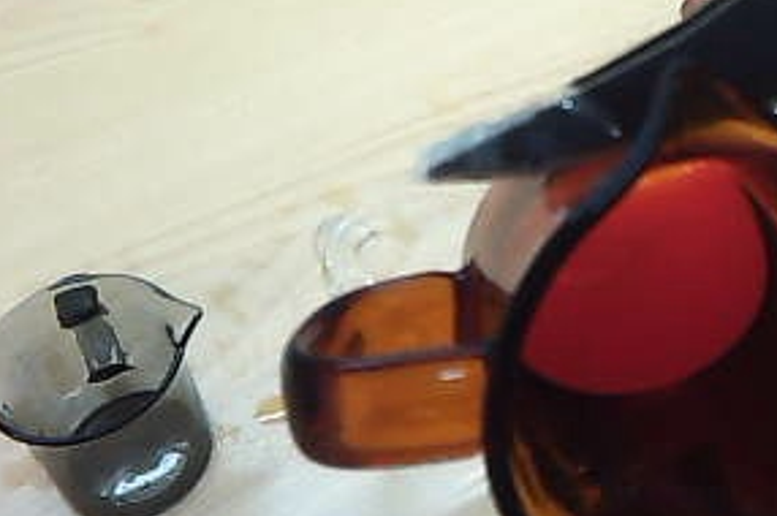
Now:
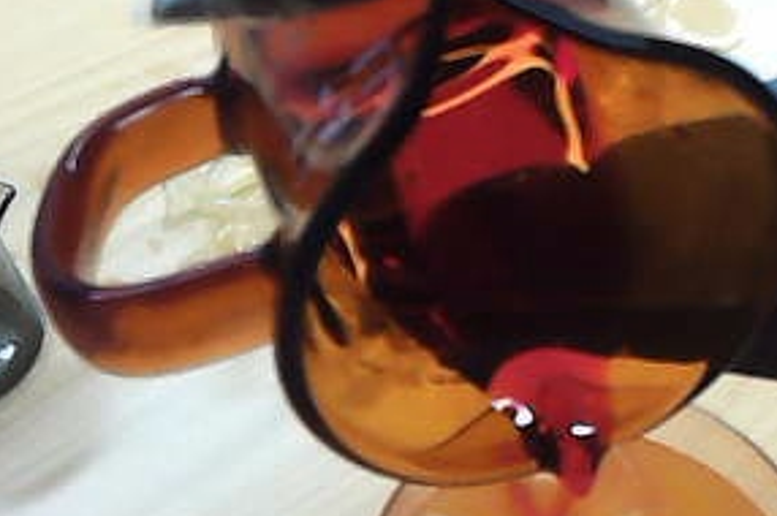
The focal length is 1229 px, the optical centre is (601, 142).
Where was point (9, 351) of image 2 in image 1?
[180, 462]
